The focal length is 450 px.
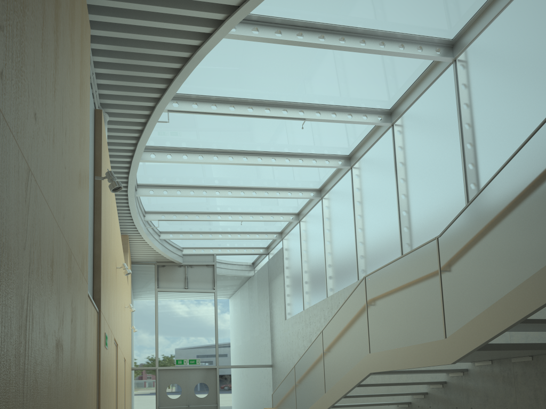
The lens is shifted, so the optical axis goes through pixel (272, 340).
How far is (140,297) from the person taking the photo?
14.9m

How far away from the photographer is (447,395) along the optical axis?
6.69 m

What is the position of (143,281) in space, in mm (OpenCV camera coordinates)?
(-4290, -1943, 15029)

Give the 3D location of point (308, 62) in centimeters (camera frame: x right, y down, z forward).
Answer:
(52, -405, 661)

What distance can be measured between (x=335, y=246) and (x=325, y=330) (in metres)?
4.11

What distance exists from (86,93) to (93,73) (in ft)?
9.71

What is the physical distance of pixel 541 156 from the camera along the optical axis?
3262mm

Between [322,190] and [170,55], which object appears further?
[322,190]

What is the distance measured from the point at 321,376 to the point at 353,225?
13.2 feet

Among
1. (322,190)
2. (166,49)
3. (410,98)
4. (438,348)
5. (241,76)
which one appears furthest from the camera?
(322,190)

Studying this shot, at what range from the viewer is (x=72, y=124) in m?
2.65

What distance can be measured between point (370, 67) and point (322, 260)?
16.4 feet

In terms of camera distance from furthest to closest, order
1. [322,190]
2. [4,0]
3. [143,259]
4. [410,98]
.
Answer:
[143,259]
[322,190]
[410,98]
[4,0]

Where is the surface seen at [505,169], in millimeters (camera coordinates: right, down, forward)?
(1840, -1351, 3590)

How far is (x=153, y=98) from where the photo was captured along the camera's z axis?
6.40m

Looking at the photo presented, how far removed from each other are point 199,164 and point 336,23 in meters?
4.32

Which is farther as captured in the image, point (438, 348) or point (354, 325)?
point (354, 325)

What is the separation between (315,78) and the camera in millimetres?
6998

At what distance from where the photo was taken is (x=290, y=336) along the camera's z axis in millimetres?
13865

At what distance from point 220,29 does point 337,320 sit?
3.92 metres

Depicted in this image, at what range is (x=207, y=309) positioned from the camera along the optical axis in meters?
15.5

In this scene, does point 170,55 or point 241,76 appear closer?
point 170,55

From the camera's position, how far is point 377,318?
5571 mm
